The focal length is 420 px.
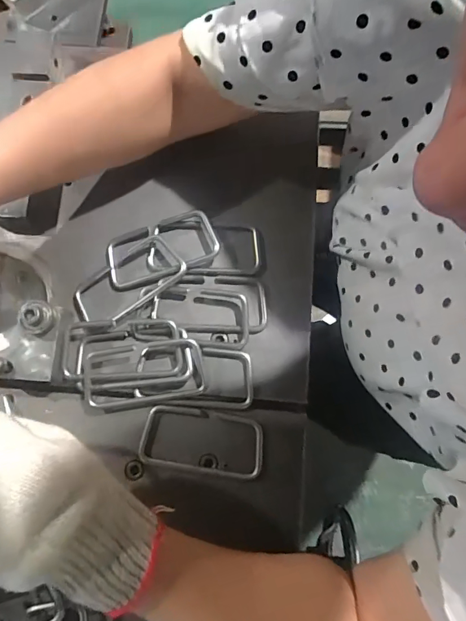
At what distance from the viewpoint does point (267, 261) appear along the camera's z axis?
0.40m

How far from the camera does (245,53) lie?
1.008ft

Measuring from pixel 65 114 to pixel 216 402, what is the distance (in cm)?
26.6

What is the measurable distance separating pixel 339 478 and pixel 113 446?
3.231ft

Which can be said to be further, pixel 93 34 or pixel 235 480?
pixel 93 34

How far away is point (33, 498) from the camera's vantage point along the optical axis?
0.23m

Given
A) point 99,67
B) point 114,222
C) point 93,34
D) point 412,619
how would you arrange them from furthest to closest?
1. point 93,34
2. point 114,222
3. point 99,67
4. point 412,619

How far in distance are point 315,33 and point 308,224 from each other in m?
0.16

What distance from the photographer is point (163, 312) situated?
15.56 inches

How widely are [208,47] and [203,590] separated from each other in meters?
0.38

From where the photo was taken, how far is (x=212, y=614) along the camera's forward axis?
0.890 ft

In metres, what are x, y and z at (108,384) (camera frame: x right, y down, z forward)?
(-0.109, 0.065, 0.372)

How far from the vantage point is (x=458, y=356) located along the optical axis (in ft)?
0.86

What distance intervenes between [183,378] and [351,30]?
28.4 centimetres

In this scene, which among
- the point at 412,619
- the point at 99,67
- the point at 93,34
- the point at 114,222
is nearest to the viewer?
the point at 412,619

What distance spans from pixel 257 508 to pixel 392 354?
0.17 m

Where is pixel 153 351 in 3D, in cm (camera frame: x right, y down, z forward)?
(-7.2, 3.7, 38.5)

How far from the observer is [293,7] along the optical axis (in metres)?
0.28

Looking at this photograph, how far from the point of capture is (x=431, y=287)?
297 mm

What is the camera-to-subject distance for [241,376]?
0.38 meters

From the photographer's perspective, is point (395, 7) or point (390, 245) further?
point (390, 245)

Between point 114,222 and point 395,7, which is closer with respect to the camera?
point 395,7

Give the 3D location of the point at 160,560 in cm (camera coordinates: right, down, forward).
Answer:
(-4.8, 16.5, 27.8)
